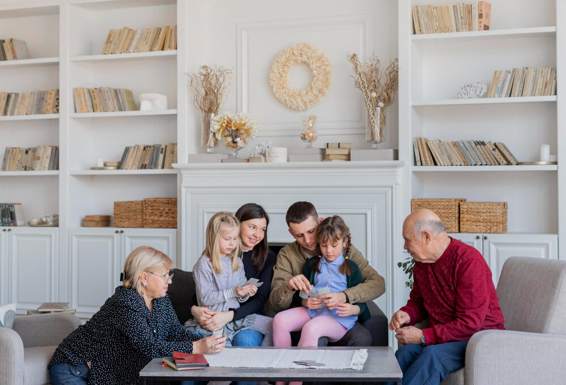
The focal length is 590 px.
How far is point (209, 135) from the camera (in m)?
4.668
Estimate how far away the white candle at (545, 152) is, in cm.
411.7
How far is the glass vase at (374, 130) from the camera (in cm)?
430.1
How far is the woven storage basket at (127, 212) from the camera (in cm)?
494.1
